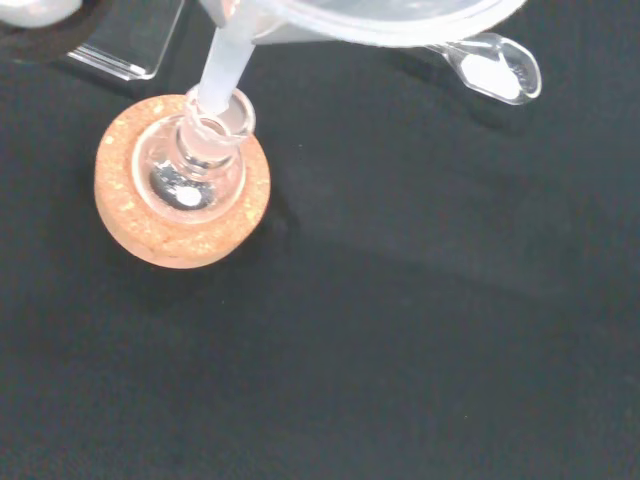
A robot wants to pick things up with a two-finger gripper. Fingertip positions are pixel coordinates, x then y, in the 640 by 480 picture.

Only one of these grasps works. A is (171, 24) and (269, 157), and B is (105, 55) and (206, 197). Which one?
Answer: A

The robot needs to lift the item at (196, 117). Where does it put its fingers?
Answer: [[169, 56], [262, 109]]

